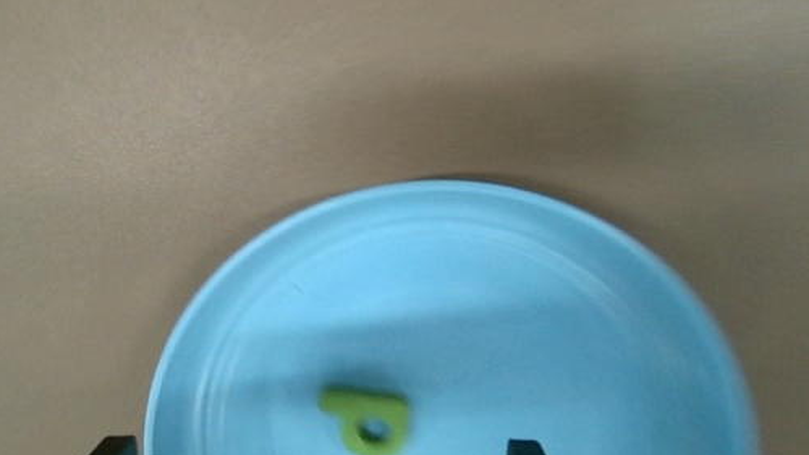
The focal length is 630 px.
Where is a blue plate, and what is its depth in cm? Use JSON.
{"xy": [491, 303], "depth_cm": 21.4}
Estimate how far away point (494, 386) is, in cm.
22.1
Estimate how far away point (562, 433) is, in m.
0.221
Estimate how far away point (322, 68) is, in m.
0.208
